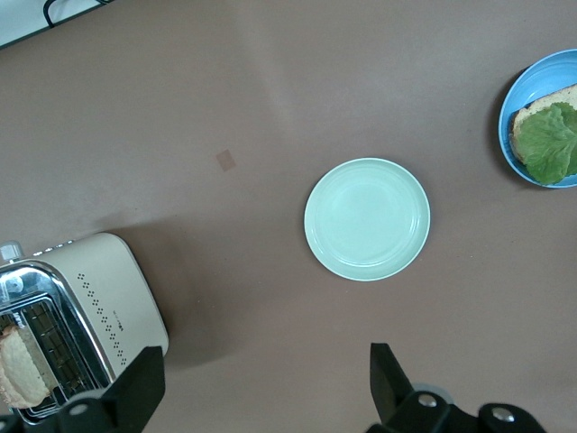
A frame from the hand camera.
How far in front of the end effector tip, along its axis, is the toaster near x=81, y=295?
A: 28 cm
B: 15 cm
A
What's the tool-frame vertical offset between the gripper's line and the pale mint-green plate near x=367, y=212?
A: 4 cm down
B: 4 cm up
B
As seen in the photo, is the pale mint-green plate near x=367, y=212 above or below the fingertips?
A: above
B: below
A
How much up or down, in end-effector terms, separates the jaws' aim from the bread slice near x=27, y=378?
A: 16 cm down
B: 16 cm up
A
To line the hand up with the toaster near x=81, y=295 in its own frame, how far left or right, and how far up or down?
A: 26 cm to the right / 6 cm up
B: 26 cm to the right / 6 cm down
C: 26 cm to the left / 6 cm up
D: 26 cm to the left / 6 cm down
D
